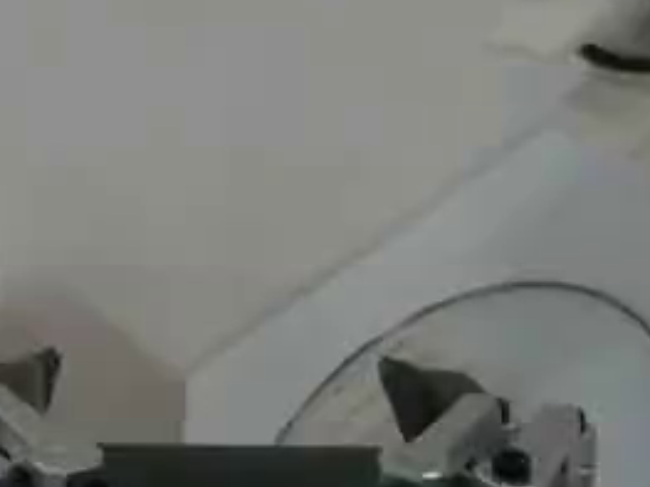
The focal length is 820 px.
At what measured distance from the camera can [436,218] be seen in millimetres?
734

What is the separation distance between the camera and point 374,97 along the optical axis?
711 mm

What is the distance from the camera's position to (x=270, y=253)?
766mm

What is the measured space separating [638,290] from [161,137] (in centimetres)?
39.0

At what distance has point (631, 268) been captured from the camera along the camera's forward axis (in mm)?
539

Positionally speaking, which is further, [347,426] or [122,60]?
[122,60]

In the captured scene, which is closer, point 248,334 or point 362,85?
point 362,85

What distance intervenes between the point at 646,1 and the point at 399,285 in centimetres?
37.3

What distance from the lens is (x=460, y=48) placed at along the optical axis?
0.701m

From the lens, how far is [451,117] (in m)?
0.726

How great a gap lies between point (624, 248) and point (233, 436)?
13.02 inches

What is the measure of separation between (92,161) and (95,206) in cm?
4.3

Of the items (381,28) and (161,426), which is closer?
(381,28)

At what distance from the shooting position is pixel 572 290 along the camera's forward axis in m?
0.555

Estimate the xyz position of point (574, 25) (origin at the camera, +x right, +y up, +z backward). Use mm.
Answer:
(104, 93, -362)

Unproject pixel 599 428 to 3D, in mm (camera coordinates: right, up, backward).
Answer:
(138, -94, -465)

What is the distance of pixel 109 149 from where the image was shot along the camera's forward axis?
70.2 cm
